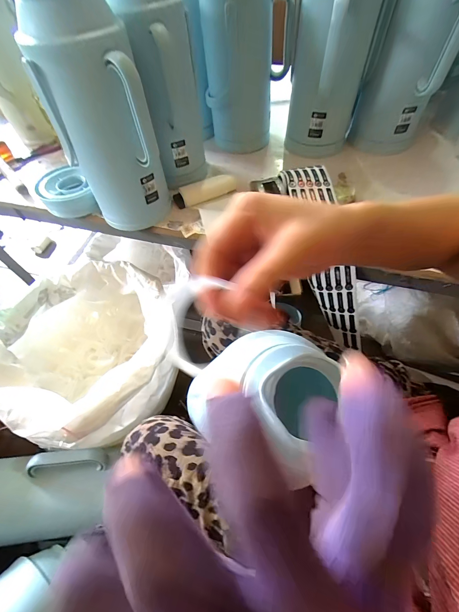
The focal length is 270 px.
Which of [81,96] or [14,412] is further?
[14,412]

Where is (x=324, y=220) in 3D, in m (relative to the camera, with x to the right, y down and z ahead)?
(0.065, -0.059, 0.182)

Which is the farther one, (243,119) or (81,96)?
(243,119)

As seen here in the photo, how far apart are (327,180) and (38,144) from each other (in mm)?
855

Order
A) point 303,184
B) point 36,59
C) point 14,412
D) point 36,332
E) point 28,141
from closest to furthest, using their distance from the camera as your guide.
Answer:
point 36,59 < point 14,412 < point 303,184 < point 36,332 < point 28,141

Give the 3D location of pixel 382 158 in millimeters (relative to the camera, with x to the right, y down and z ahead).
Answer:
(389, -375, 677)

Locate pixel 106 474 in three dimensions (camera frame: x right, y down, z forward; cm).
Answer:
(-25.2, 34.7, 54.7)

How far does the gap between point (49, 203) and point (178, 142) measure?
313mm

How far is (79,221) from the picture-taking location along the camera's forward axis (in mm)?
631

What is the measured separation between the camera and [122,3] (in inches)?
17.36

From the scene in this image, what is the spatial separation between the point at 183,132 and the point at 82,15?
0.239 metres

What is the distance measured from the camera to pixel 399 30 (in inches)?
22.30

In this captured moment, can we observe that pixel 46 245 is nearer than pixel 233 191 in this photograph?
No

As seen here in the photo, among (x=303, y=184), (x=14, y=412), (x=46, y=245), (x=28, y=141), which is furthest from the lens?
(x=46, y=245)

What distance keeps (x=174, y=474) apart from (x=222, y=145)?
2.552 feet

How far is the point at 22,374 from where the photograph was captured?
1.644 ft

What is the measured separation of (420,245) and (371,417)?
10.43 inches

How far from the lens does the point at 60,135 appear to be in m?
0.449

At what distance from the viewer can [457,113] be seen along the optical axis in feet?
2.421

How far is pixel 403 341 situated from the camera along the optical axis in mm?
755

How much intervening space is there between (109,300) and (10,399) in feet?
0.968

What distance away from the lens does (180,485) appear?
35.8cm

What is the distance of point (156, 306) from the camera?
0.589 meters
